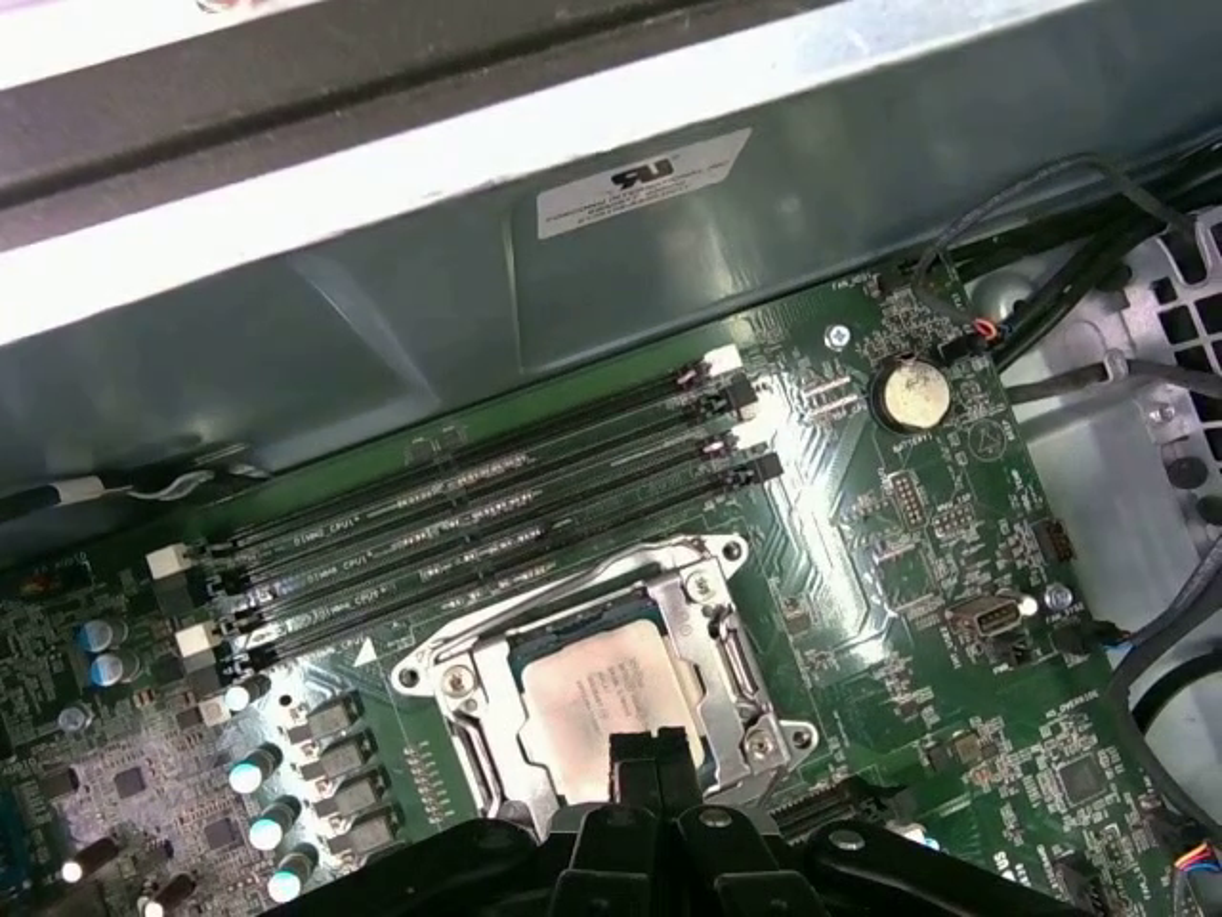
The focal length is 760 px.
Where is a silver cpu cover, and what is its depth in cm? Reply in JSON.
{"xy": [631, 644], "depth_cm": 20.0}
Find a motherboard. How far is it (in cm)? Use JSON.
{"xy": [371, 650], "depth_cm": 20.1}
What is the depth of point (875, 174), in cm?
14.1
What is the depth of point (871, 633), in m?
0.216
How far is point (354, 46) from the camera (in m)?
0.060
